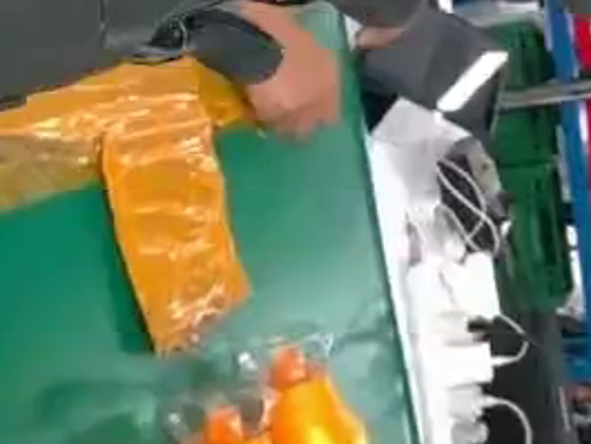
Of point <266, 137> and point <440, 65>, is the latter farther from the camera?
yes
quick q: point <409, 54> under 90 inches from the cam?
yes
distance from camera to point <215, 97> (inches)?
26.0 inches
